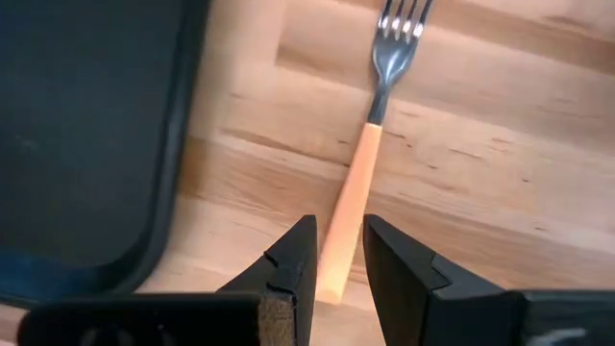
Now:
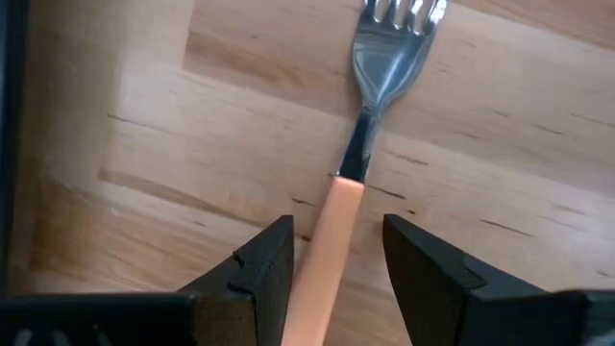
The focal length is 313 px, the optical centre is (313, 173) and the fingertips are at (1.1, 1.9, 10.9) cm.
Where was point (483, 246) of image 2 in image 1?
[452, 166]
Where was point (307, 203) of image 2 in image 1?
[347, 143]
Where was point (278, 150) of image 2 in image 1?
[329, 110]
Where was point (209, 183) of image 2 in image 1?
[288, 132]
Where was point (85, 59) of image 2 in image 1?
[214, 60]
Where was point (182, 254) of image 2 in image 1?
[270, 179]
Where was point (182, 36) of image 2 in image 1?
[274, 47]
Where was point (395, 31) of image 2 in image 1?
[395, 41]
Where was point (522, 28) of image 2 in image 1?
[467, 37]
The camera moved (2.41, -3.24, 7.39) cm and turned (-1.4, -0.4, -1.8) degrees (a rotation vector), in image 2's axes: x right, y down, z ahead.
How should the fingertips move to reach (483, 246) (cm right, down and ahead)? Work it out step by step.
Match in image 1: (452, 166)
Lens distortion: small
Without the rotation = (452, 166) rotated by (1.4, 0.4, 1.8) degrees = (455, 163)
Disparity in y = 163 - 246 = -83 px
Pixels from centre = 163 - 173 = -10 px
Depth = (focal length * move down - pixels from centre * move ahead) / disparity = (313 * (-3.24) - (-10) * 7.39) / (-83) = (-1014.12 - (-73.9)) / (-83) = -940.22 / (-83) = 11.3 cm
Right of the camera = (x - centre x) * depth / focal length = (483 - 313) * 11.3 / 313 = 6.1 cm
Down from the camera = (y - centre y) * depth / focal length = (246 - 173) * 11.3 / 313 = 2.6 cm
Offset = (right, down, depth) - fingertips = (6.1, 2.6, 11.3) - (1.1, 1.9, 10.9) = (5.0, 0.7, 0.4) cm
If I closed now, would that point be between the fingertips? no
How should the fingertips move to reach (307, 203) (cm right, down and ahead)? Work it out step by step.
Match in image 1: (347, 143)
Lens distortion: small
Without the rotation = (347, 143) rotated by (1.4, 0.4, 1.8) degrees = (350, 136)
Disparity in y = 136 - 203 = -67 px
Pixels from centre = 136 - 173 = -37 px
Depth = (focal length * move down - pixels from centre * move ahead) / disparity = (313 * (-3.24) - (-37) * 7.39) / (-67) = (-1014.12 - (-273.43)) / (-67) = -740.69 / (-67) = 11.1 cm
Right of the camera = (x - centre x) * depth / focal length = (307 - 313) * 11.1 / 313 = -0.2 cm
Down from the camera = (y - centre y) * depth / focal length = (203 - 173) * 11.1 / 313 = 1.1 cm
Offset = (right, down, depth) - fingertips = (-0.2, 1.1, 11.1) - (1.1, 1.9, 10.9) = (-1.3, -0.8, 0.2) cm
If I closed now, would that point be between the fingertips? yes
